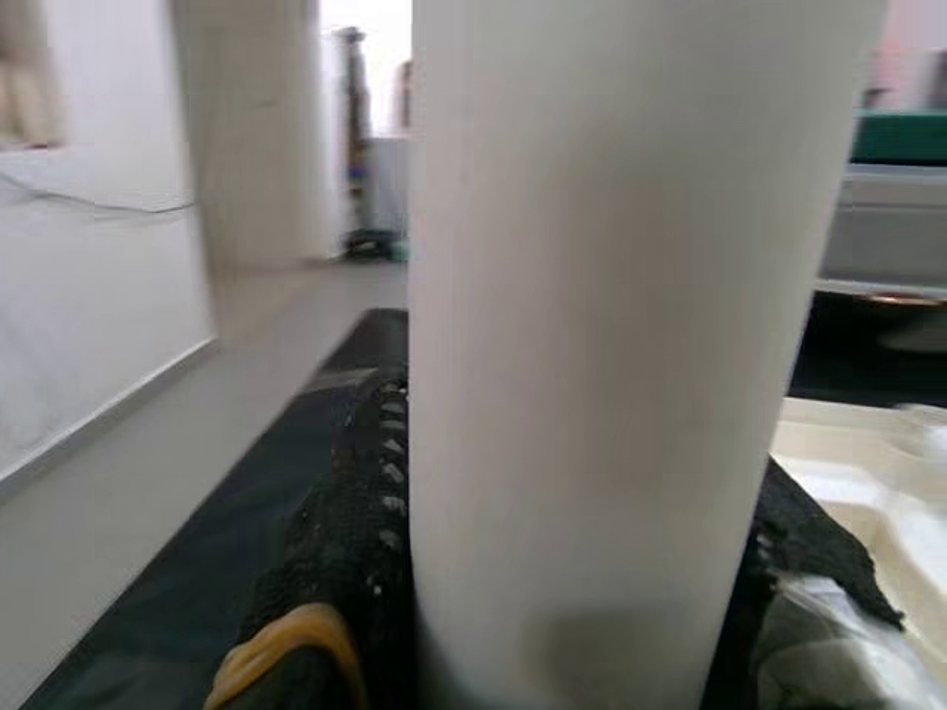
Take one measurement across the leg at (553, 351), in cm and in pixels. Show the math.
Real size ~ 3.6 cm
Opposite edges: (410, 348), (794, 357)
Size in pixels = sqrt((794 - 410)**2 + (357 - 348)**2) = 384 px
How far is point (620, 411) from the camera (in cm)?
5.0
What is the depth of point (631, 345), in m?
0.050
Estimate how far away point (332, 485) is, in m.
0.064
